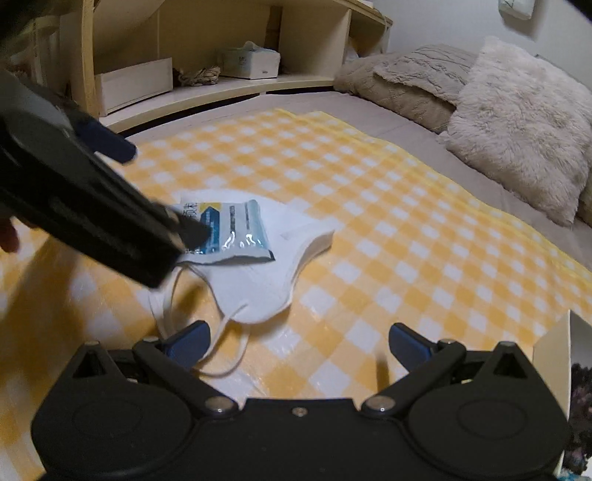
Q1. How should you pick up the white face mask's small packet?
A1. Pinch it gently by its edge so that you don't squash or tear it.

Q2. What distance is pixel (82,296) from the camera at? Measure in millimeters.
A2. 141 millimeters

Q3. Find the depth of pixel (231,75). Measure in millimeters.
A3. 579 millimeters

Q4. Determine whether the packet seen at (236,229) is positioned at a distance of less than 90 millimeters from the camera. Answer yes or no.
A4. no

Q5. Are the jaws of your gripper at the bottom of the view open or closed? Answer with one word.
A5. Open

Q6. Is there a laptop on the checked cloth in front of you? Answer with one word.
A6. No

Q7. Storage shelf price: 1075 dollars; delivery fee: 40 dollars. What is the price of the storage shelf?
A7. 1075 dollars

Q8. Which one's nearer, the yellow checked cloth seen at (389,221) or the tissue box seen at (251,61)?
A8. the yellow checked cloth

